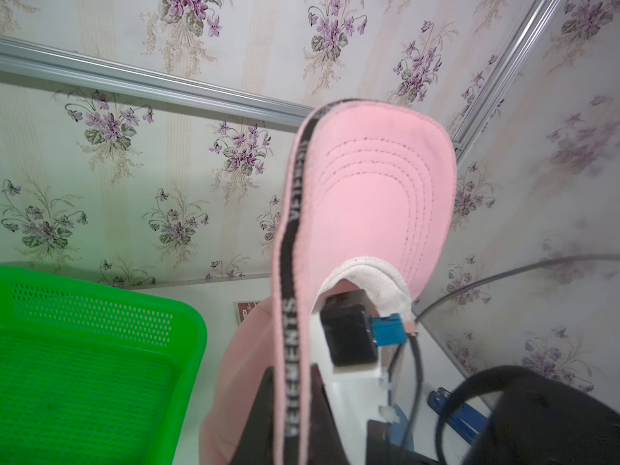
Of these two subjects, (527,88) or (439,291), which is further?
(439,291)

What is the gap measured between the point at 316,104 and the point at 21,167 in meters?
0.494

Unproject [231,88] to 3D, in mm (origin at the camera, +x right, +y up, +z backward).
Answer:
(-134, 227, -429)

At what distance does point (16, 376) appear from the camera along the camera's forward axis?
0.347 metres

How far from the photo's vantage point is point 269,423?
0.218 ft

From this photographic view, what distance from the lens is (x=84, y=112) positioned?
0.362 meters

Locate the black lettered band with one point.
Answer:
(292,334)

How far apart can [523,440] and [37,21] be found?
56.0cm

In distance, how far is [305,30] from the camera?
43.1cm

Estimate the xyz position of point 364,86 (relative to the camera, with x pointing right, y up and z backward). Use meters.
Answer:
(0.109, 0.276, -0.534)

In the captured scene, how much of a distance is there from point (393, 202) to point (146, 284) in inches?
23.57

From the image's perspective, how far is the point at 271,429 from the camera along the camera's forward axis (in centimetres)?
6.5

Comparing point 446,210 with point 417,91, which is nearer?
point 446,210

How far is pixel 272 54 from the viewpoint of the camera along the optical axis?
42.9cm

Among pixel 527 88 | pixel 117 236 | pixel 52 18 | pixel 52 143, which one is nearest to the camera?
pixel 52 18

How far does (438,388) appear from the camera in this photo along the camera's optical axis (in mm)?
591

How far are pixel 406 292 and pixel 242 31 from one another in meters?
0.426

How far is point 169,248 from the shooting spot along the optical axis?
0.542 meters
